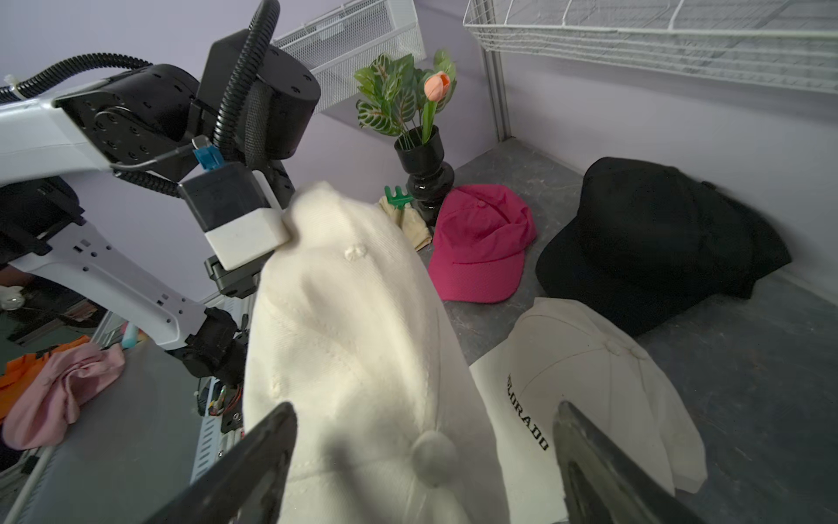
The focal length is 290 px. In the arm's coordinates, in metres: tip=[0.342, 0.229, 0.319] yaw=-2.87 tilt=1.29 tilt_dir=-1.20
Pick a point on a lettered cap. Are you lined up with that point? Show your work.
Lettered cap: at (603, 377)
Going straight down, the gripper lands at: (422, 422)
Offset right in the image ~ 0.104 m
Offset up in the image ~ 0.087 m
Image right, in the arm's axes = (cos(yaw), sin(yaw)) = (cos(-2.87), sin(-2.87)) = (-0.963, -0.268)
Image up, in the arm's axes = (-sin(yaw), cos(yaw)) = (0.268, -0.963)
Move = offset right * image right + offset up * image up = 0.104 * (-0.963, -0.268) + 0.087 * (0.268, -0.963) = (-0.077, -0.112) m
Goal = tip + move = (0.342, 0.229) + (-0.077, -0.112) = (0.265, 0.117) m
Length of the move = sqrt((-0.077)**2 + (-0.112)**2) = 0.136 m
Lined up (within 0.02 m)? 0.136 >= 0.02, so no
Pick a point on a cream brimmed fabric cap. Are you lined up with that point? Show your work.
Cream brimmed fabric cap: at (362, 318)
Going straight down, the gripper lands at: (422, 422)
Offset right in the image ~ -0.019 m
Offset up in the image ~ 0.032 m
Image right, in the arm's axes = (cos(yaw), sin(yaw)) = (cos(-2.87), sin(-2.87)) = (-0.963, -0.268)
Image up, in the arm's axes = (-sin(yaw), cos(yaw)) = (0.268, -0.963)
Move = offset right * image right + offset up * image up = -0.019 * (-0.963, -0.268) + 0.032 * (0.268, -0.963) = (0.027, -0.026) m
Goal = tip + move = (0.342, 0.229) + (0.027, -0.026) = (0.369, 0.203) m
Length of the move = sqrt(0.027**2 + (-0.026)**2) = 0.037 m
Lined up (within 0.02 m)? 0.037 >= 0.02, so no
